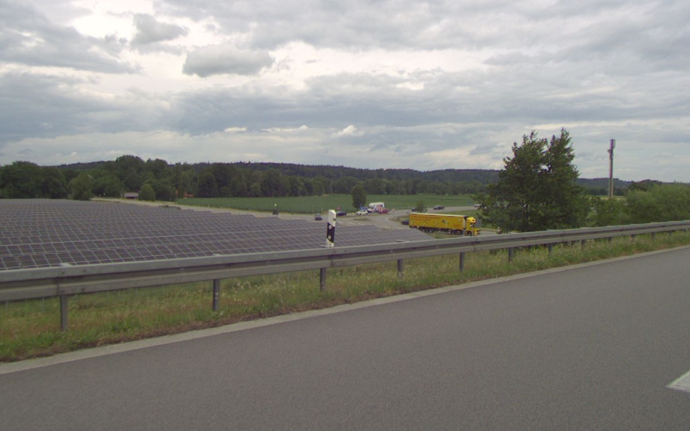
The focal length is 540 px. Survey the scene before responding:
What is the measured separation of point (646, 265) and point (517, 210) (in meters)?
15.2

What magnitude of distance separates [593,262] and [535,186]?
16474mm

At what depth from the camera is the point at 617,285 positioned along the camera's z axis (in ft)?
31.7

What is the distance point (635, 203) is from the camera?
40.5 metres

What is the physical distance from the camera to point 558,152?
30.0 meters

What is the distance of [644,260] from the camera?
44.4ft

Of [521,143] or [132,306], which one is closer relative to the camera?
[521,143]

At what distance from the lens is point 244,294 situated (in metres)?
49.9

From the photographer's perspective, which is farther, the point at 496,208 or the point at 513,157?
the point at 513,157

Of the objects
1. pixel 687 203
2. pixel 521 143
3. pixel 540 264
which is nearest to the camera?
pixel 540 264

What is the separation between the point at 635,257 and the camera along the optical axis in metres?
14.3

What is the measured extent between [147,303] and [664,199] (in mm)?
39856

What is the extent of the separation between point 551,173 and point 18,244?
180 feet

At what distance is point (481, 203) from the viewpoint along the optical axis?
28.2 meters

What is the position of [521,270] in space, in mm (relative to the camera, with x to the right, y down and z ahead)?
(3600, 1070, 11436)

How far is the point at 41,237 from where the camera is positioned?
66.6 m

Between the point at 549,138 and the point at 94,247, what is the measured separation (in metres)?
51.7

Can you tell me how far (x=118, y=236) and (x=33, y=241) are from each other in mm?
10872

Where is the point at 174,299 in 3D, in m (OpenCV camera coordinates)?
(-15.04, 7.05, 46.82)

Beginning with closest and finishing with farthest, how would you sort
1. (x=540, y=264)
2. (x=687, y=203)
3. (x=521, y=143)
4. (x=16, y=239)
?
(x=540, y=264)
(x=521, y=143)
(x=687, y=203)
(x=16, y=239)

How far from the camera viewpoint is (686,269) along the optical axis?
1195cm

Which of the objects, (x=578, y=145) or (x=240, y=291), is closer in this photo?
(x=578, y=145)

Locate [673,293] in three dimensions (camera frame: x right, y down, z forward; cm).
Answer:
(512, 117, 891)
